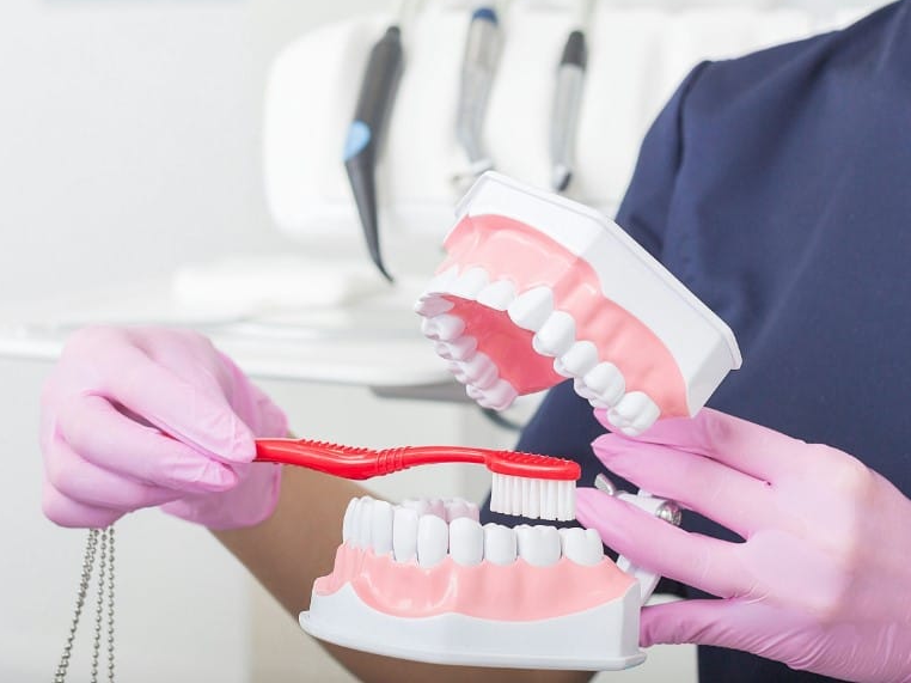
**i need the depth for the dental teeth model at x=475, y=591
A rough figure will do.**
about 74 centimetres

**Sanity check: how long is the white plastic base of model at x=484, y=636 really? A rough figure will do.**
about 12 centimetres

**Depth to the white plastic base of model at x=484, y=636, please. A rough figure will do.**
about 73 centimetres

